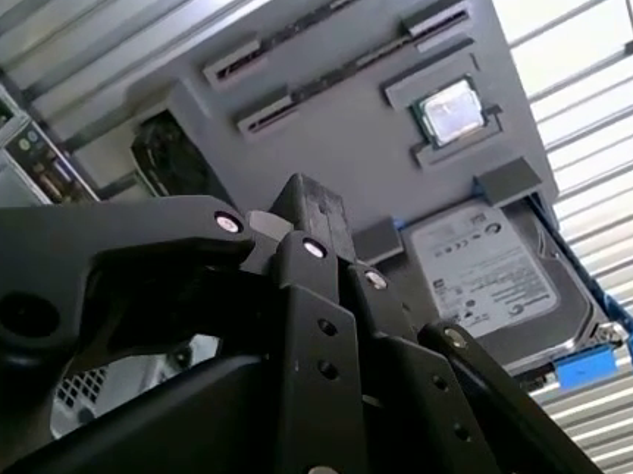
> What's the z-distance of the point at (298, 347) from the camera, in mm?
84
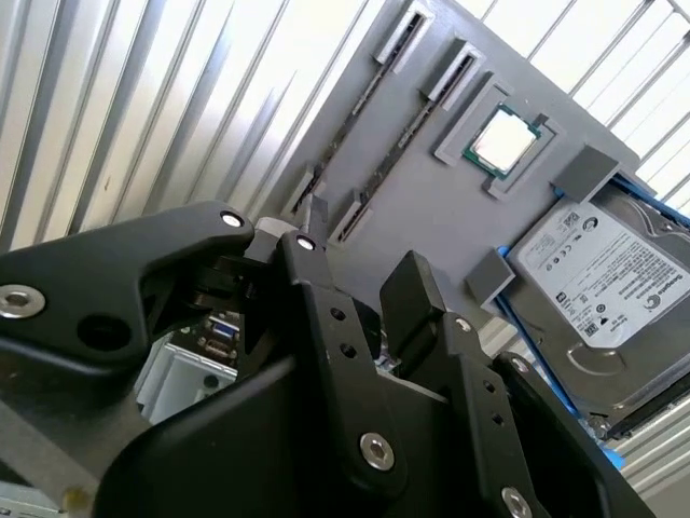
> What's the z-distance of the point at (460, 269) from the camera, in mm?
327
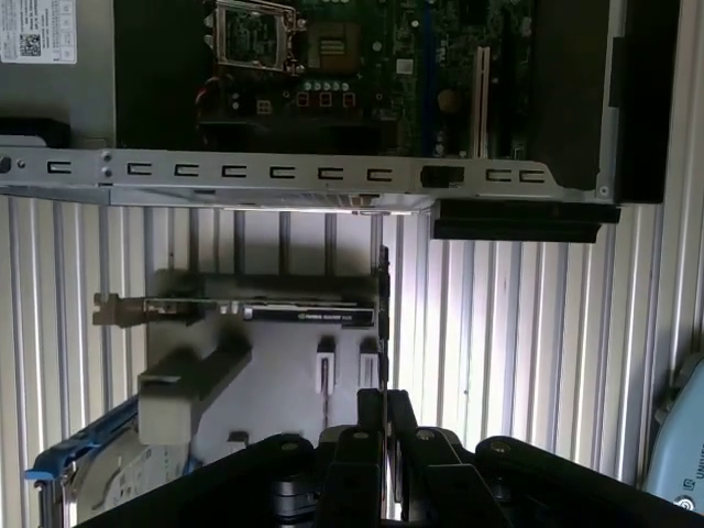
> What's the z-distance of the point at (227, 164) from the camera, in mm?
197
